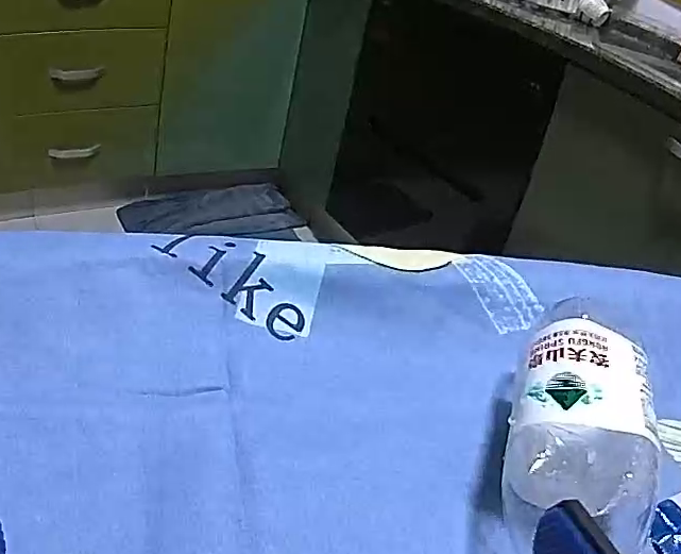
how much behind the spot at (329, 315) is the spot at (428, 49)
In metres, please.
1.063 metres
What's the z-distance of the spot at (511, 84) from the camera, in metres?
1.222 metres
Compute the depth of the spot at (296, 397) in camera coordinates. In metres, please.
0.288 metres
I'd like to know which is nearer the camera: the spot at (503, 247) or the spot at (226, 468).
The spot at (226, 468)
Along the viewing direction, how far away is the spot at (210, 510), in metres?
0.228 metres
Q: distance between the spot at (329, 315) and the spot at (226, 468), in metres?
0.109 metres
